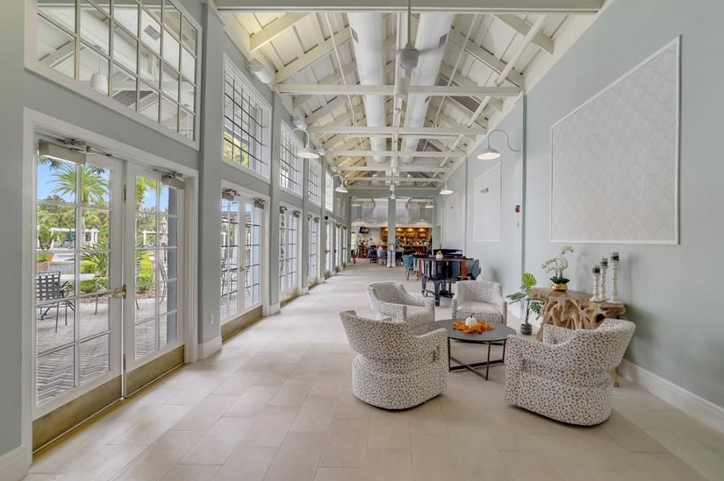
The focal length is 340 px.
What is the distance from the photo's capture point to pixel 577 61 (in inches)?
162

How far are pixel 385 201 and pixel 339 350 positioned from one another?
16.7m

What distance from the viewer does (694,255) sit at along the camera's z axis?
8.08ft

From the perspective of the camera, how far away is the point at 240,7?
4103 millimetres

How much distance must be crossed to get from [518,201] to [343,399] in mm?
4906

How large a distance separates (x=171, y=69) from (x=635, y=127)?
4.61 meters

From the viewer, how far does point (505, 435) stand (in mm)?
2350

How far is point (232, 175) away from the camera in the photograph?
486 centimetres

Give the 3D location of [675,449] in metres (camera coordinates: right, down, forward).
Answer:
(2.14, 1.43, 2.07)

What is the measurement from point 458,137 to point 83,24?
895cm

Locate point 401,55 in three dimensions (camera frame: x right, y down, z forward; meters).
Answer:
(0.46, -2.02, 3.75)

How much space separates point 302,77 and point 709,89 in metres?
6.44

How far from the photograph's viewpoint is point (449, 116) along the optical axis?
9851 mm

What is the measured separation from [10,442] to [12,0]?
2.45 metres

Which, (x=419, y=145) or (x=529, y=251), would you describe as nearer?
(x=529, y=251)

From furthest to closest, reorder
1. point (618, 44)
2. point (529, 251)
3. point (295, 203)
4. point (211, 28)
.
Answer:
point (295, 203)
point (529, 251)
point (211, 28)
point (618, 44)

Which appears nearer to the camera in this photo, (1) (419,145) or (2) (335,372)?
(2) (335,372)

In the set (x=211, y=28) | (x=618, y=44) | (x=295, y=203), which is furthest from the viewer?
(x=295, y=203)

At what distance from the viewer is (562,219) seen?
175 inches

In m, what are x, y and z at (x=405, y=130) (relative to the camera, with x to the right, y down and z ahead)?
(1.08, -2.57, 7.95)

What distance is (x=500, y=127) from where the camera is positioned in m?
7.14

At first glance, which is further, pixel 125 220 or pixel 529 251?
pixel 529 251

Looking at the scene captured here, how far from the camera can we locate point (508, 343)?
270cm
